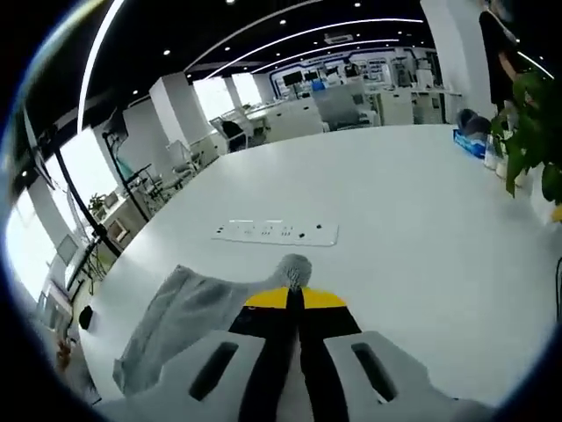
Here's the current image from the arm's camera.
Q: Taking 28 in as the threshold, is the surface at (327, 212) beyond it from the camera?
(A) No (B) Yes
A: A
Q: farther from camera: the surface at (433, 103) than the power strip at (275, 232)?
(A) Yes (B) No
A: A
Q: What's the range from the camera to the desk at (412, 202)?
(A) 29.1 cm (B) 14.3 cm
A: A
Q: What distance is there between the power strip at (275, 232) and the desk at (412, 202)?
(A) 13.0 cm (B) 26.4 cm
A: B
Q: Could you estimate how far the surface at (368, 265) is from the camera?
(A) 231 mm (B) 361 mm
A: A
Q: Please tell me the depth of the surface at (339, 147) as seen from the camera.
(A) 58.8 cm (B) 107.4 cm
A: A
